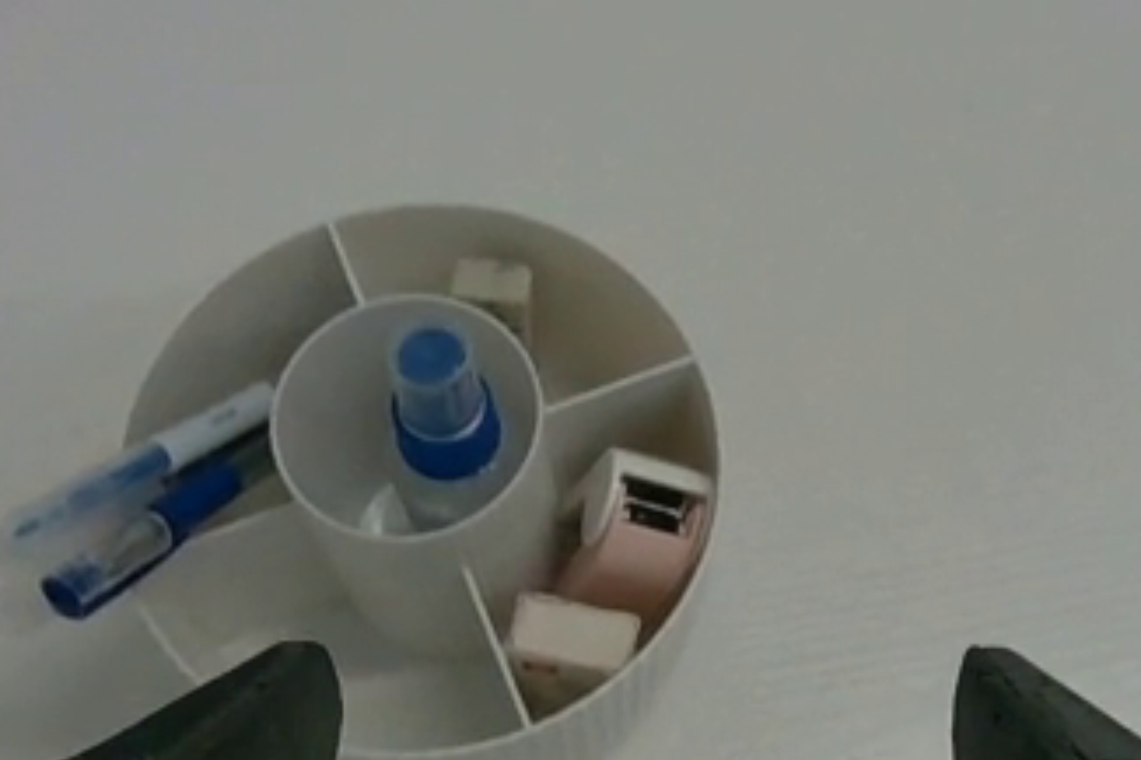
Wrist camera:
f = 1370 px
Operator: Give me the range from the camera to the small white eraser seen at 568,646.
Robot: roughly 32.5cm
Operator: Estimate the distance from the camera to the small blue-capped bottle.
Robot: roughly 27.7cm
Operator: Is the small blue-capped bottle's width bigger than 4cm? Reply YES or NO.
Robot: NO
